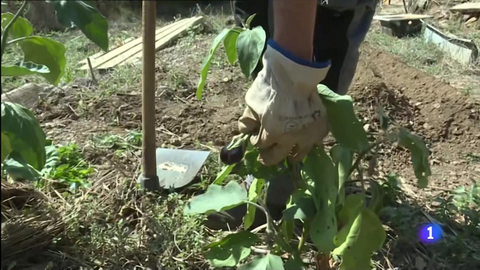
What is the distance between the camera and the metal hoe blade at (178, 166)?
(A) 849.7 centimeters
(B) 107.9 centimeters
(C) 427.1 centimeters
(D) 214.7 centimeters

(D)

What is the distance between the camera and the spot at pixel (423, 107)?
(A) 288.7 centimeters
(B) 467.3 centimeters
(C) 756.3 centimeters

(A)

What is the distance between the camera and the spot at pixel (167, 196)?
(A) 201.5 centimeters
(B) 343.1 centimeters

(A)

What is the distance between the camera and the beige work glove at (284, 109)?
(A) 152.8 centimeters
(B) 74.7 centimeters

(A)

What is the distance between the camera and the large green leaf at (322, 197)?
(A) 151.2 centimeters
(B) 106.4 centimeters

(A)

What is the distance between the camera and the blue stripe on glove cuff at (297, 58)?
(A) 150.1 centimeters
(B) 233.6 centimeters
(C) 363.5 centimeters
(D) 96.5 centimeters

(A)

